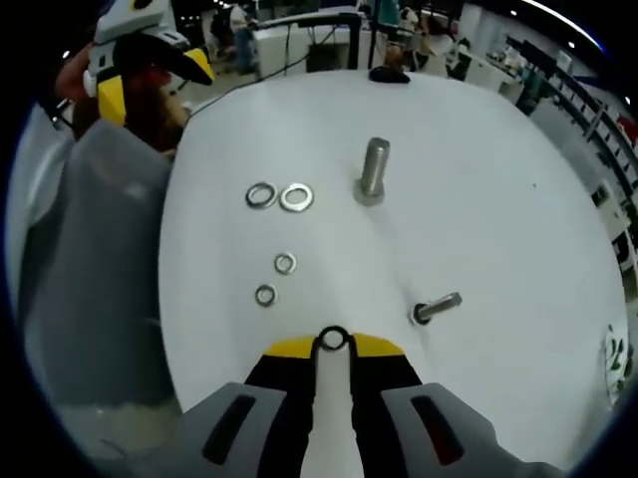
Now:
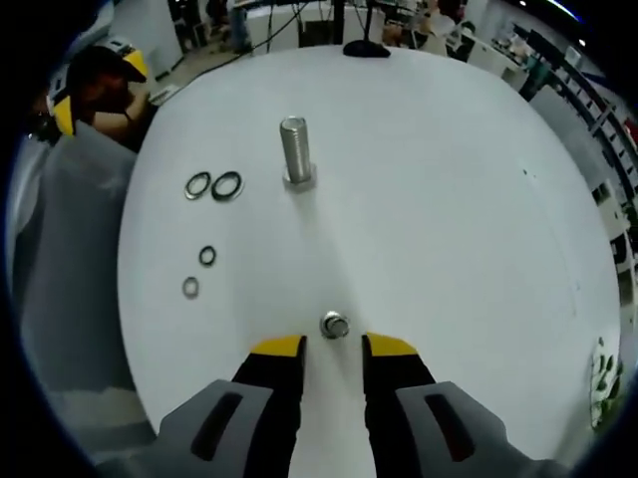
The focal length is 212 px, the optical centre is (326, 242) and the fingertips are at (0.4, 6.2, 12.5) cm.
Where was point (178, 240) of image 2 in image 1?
[248, 247]
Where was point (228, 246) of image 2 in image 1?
[305, 254]
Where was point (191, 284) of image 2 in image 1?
[265, 293]
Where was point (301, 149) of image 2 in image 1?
[381, 167]
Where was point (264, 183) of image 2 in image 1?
[334, 196]
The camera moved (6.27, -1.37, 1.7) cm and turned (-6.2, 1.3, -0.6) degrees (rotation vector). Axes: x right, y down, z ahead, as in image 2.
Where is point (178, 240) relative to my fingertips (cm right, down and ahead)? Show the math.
Match in image 1: (248, 247)
Lens distortion: too large to triangulate
Estimated depth ~ 16.9 cm
Right of the camera ~ -14.3 cm
Down from the camera ~ -0.2 cm
From the fingertips = (right, down, depth) - fingertips = (-14.3, -0.2, 16.9) - (0.4, 6.2, 12.5) = (-14.7, -6.4, 4.4) cm
Would the fingertips close on that exact spot? no
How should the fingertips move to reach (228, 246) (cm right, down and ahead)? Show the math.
Match in image 1: (305, 254)
Lens distortion: too large to triangulate
Estimated depth ~ 16.7 cm
Right of the camera ~ -8.3 cm
Down from the camera ~ 0.3 cm
From the fingertips = (right, down, depth) - fingertips = (-8.3, 0.3, 16.7) - (0.4, 6.2, 12.5) = (-8.7, -5.9, 4.2) cm
Would the fingertips close on that exact spot? no
